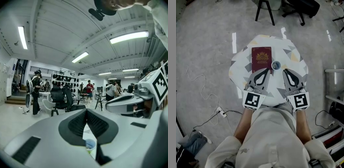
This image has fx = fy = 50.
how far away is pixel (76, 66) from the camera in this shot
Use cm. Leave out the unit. 412
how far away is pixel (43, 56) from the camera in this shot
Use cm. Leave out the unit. 243
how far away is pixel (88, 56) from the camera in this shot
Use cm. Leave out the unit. 266
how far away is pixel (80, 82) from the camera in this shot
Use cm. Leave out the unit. 495
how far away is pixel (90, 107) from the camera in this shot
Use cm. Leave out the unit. 265
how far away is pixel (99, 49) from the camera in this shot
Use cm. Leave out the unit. 199
